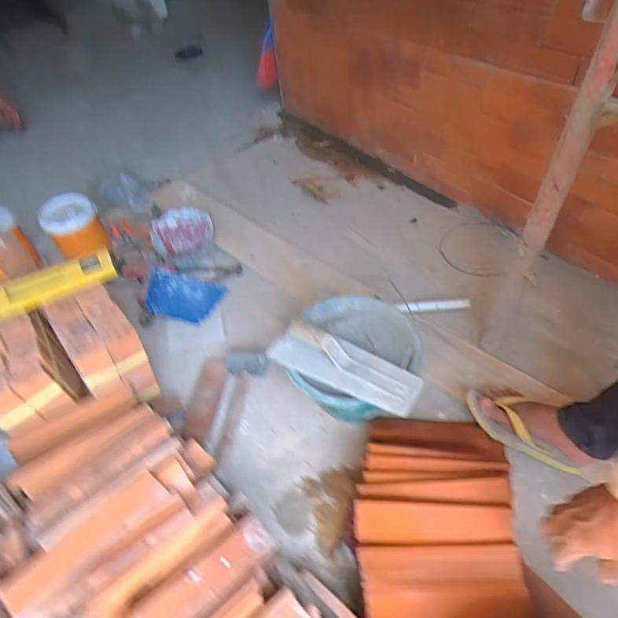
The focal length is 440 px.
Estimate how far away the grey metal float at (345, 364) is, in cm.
82.9
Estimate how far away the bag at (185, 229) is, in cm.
136.3
